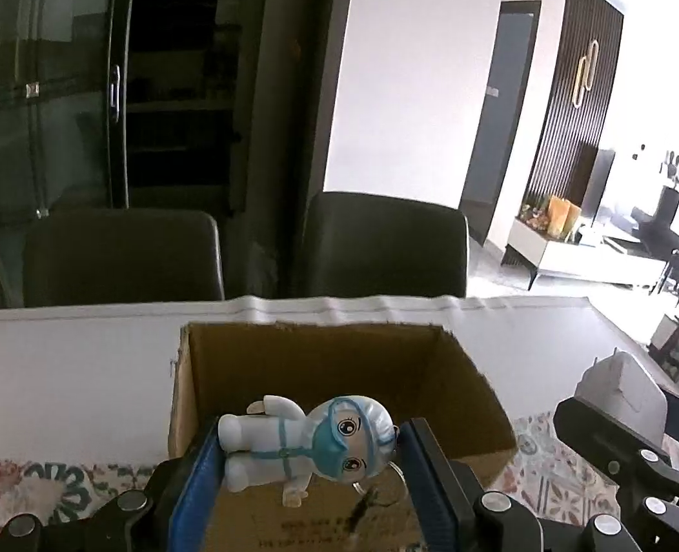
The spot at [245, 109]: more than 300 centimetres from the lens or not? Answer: nope
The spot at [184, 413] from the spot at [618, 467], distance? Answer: 25.2 centimetres
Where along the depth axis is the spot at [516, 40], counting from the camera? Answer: 266.3 centimetres
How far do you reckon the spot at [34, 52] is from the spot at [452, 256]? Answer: 154.0 centimetres
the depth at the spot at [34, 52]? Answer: 93.5 centimetres
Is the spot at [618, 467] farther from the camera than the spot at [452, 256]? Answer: nope
